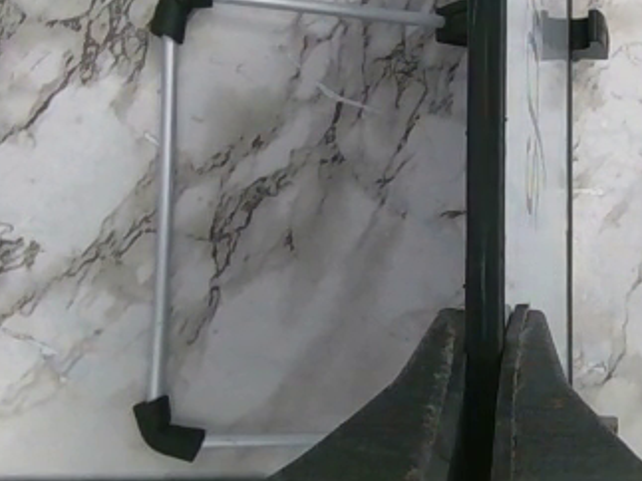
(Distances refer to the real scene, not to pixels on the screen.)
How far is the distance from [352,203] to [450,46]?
75 millimetres

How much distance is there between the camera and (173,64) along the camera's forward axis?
0.311 meters

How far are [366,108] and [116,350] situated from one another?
120 millimetres

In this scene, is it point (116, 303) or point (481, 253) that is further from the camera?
point (116, 303)

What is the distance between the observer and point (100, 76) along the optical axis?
0.306m

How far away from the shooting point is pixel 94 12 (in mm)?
307

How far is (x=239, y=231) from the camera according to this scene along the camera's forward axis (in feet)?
1.025

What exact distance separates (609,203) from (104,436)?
20.9 cm

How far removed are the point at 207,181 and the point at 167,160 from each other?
0.048 ft

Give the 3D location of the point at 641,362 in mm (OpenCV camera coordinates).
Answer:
(135, 53, 348)

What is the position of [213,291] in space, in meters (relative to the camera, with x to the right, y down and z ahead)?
(-0.034, 0.017, 0.309)

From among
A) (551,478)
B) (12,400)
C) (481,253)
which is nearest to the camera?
(551,478)

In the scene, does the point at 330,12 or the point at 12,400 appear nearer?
the point at 12,400

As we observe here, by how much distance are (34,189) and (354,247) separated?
0.105 m

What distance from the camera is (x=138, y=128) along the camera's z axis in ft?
1.009

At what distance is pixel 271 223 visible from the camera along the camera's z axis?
315 millimetres

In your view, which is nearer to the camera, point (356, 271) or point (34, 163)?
point (34, 163)

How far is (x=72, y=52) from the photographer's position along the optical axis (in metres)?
0.305

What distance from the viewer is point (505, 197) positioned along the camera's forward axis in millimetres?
131

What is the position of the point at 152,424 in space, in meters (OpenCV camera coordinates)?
(-0.052, 0.059, 0.298)

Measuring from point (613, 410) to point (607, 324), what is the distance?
36 millimetres

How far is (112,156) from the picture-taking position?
1.000 feet

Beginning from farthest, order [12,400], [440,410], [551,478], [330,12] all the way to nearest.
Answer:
[330,12]
[12,400]
[440,410]
[551,478]
